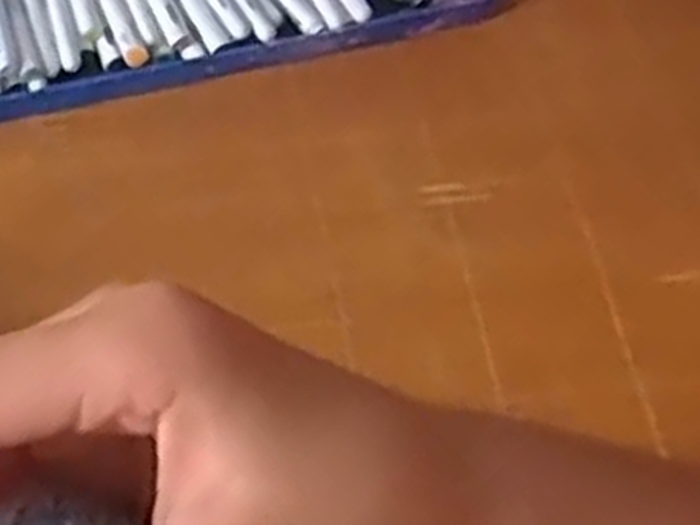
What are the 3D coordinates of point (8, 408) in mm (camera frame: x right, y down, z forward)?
(-52, 22, 173)

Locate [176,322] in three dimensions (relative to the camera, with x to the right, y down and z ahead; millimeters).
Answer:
(-28, 10, 184)

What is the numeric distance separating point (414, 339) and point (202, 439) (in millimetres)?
351

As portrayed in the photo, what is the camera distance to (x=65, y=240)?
21.17 inches

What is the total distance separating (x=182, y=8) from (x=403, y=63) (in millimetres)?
120

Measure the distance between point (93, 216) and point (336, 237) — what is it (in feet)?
0.38

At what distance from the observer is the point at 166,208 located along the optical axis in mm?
559

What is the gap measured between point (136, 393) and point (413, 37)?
470mm

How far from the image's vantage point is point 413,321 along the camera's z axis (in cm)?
53.6

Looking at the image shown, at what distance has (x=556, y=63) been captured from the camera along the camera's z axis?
2.029 ft

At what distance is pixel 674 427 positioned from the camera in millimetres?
522

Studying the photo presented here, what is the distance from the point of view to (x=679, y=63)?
627mm

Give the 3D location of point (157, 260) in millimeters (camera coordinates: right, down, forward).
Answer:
(-91, 0, 539)

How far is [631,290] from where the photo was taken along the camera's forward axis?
550 mm

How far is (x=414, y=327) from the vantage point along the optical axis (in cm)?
53.5

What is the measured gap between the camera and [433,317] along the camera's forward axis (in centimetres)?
53.7
